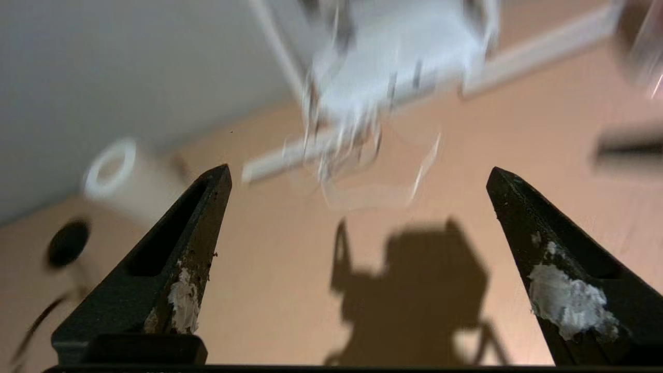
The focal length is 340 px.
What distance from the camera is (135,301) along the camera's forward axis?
6.6 centimetres

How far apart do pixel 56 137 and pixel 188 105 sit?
19.3cm

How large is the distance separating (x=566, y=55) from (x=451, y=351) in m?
0.344

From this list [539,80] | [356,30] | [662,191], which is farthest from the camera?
[356,30]

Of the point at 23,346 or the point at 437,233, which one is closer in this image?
the point at 437,233

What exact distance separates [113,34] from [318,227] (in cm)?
32.8

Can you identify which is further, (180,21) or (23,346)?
(23,346)

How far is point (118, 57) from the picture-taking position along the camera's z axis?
41.4cm

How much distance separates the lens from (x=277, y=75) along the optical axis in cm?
48.7

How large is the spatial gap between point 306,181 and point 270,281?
0.134 meters

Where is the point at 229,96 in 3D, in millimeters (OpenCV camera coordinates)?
(-148, -138, 499)

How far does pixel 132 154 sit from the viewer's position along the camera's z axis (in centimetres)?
43.1

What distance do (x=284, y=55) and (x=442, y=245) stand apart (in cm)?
29.4

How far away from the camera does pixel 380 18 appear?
1.486 ft

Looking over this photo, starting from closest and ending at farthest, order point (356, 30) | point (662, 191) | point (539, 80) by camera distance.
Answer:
1. point (662, 191)
2. point (539, 80)
3. point (356, 30)

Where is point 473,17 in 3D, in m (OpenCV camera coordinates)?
(0.180, -0.217, 0.422)

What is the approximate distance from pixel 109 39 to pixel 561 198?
1.685 feet

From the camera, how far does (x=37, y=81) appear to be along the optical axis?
414 mm

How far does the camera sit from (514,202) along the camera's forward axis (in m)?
0.099

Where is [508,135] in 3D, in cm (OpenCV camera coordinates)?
(19.2, -5.8, 36.2)

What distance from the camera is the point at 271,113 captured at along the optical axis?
527 mm

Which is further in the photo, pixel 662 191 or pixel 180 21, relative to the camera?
pixel 180 21

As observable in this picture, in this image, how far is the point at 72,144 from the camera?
1.647ft
